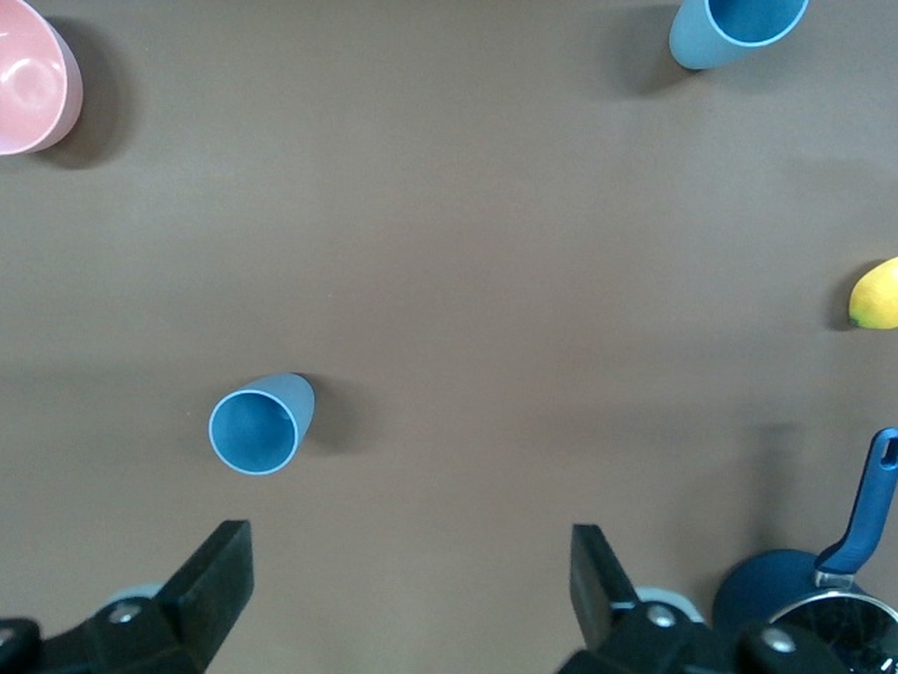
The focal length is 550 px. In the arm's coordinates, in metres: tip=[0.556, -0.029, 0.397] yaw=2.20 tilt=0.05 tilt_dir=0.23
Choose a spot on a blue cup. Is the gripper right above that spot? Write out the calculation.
Blue cup: at (260, 421)
Where the gripper would land: (446, 334)
Gap right in the image ~ -0.185 m
Gap up in the image ~ -0.081 m
Image right, in the arm's axes = (cos(yaw), sin(yaw)) = (cos(2.20), sin(2.20)) = (-0.589, 0.808)
Image up, in the arm's axes = (-sin(yaw), cos(yaw)) = (-0.808, -0.589)
Move = gap right * image right + gap up * image up = -0.185 * (-0.589, 0.808) + (-0.081) * (-0.808, -0.589) = (0.174, -0.102) m
New position = tip + move = (0.556, -0.029) + (0.174, -0.102) = (0.730, -0.131) m
Length of the move = sqrt(0.174**2 + (-0.102)**2) = 0.202 m
Lined up (within 0.02 m)? 0.202 >= 0.02, so no
